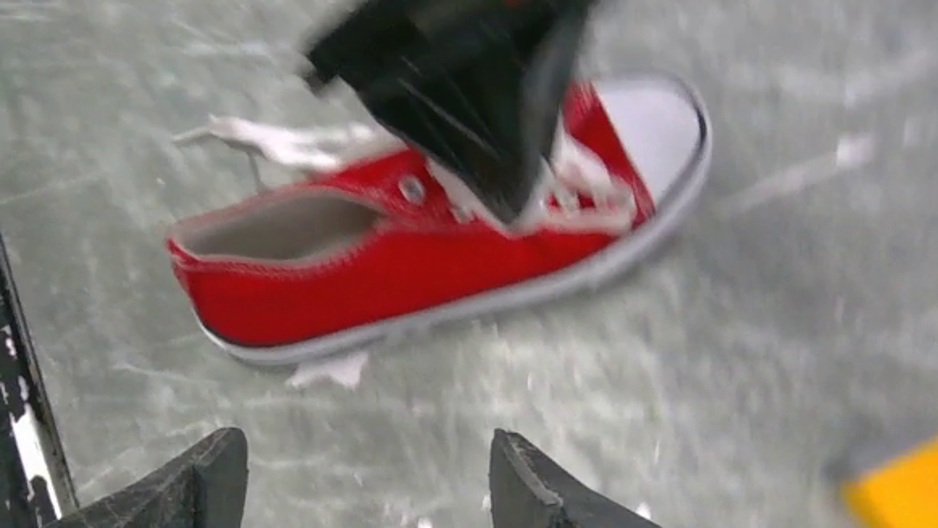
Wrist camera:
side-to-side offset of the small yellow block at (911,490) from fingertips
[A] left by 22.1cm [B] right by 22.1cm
B
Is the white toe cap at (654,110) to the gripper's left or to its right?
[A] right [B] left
A
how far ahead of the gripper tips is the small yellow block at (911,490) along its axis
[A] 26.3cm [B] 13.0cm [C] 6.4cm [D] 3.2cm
C
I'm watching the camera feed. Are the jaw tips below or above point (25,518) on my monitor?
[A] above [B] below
A
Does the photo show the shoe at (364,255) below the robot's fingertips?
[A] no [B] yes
A
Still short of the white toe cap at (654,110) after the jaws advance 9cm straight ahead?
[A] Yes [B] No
A
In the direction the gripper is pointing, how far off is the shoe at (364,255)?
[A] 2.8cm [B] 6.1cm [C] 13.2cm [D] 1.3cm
C
